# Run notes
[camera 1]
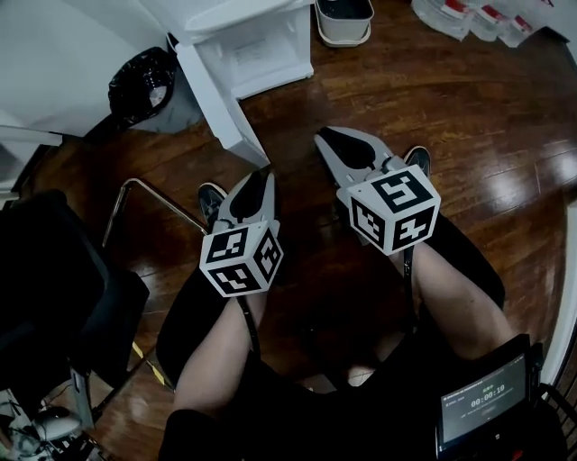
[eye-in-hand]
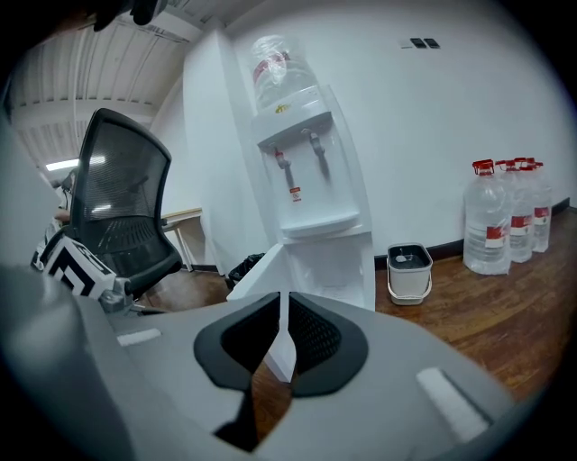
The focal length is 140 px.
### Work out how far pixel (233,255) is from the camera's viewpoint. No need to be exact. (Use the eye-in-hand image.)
Somewhere near 86 centimetres.

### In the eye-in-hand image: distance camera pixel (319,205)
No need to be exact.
Estimated at 39 centimetres.

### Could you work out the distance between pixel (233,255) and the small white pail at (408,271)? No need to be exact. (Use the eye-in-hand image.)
It's about 93 centimetres.

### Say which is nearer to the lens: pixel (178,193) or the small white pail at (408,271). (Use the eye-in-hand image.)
The small white pail at (408,271) is the nearer one.

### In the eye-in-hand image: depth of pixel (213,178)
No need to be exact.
Approximately 77 centimetres.

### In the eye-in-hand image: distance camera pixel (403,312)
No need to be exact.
The camera is 39 centimetres from pixel (403,312).

